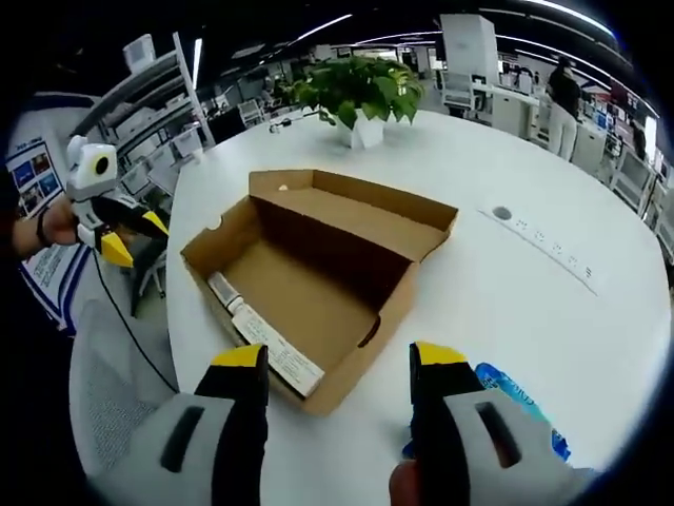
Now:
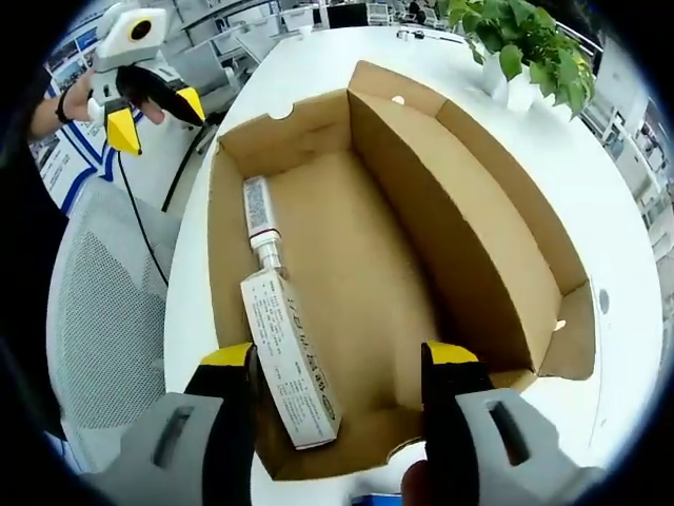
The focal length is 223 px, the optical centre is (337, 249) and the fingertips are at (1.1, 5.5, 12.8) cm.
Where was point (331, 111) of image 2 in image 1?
[245, 213]
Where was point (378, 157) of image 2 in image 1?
[288, 231]
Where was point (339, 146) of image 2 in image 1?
[259, 234]
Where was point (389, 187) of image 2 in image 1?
[303, 247]
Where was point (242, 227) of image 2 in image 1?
[219, 302]
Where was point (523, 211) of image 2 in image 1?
[395, 209]
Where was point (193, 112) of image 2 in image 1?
[159, 230]
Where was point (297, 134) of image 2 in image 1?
[231, 235]
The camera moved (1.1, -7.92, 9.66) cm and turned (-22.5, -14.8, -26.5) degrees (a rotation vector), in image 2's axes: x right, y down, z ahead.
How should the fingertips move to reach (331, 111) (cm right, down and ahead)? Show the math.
Match in image 1: (245, 213)
Lens distortion: too large to triangulate
Estimated depth: about 21.0 cm
Right of the camera: about -0.7 cm
Down from the camera: about -15.2 cm
Offset = (right, down, depth) - fingertips = (-0.7, -15.2, 21.0) - (1.1, 5.5, 12.8) = (-1.8, -20.7, 8.2) cm
Would closing now pinch that exact spot? no
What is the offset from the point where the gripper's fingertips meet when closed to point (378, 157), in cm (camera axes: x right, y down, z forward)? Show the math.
Match in image 1: (288, 231)
Lens distortion: too large to triangulate
Estimated depth: about 20.5 cm
Right of the camera: about 4.0 cm
Down from the camera: about -9.1 cm
Offset = (right, down, depth) - fingertips = (4.0, -9.1, 20.5) - (1.1, 5.5, 12.8) = (2.9, -14.6, 7.7) cm
Would closing now pinch that exact spot? no
